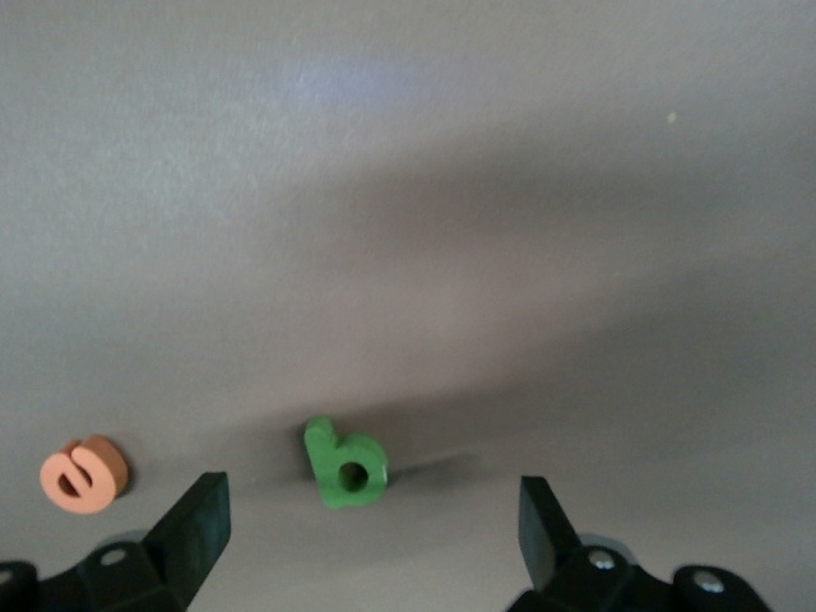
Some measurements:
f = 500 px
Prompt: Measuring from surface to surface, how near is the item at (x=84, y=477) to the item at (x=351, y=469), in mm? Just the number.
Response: 67

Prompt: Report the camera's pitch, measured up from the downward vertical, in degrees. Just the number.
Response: 16

